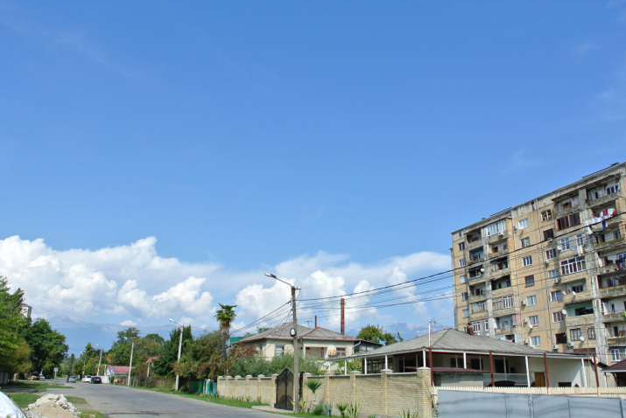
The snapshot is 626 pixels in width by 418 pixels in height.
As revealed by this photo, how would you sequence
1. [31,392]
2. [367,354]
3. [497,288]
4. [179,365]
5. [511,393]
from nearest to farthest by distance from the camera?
[511,393] → [367,354] → [31,392] → [179,365] → [497,288]

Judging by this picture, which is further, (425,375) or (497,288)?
(497,288)

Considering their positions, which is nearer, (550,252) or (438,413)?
(438,413)

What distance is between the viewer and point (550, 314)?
175 feet

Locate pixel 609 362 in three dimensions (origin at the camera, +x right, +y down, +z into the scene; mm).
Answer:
(29031, 15034, 46112)

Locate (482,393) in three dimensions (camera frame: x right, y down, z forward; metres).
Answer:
(6.17, 6.69, 17.19)

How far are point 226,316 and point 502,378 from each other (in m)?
29.4

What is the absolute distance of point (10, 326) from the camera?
38.1m

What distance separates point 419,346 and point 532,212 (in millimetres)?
38989

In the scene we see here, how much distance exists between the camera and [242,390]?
132ft

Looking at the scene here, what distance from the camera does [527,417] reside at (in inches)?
600

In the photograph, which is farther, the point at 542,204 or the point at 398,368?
the point at 542,204

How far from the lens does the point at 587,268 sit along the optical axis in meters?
49.5

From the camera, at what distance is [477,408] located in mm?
17238

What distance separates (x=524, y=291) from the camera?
57.2 m

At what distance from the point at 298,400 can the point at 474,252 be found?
4412cm

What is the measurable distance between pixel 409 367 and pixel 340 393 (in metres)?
6.01

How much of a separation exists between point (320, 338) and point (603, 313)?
2945 centimetres

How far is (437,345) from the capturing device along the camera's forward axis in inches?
986

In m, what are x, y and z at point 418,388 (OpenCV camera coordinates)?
(4.36, 7.46, 19.69)

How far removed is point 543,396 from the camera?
582 inches

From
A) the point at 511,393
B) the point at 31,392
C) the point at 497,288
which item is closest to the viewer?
the point at 511,393

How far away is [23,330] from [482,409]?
8063cm
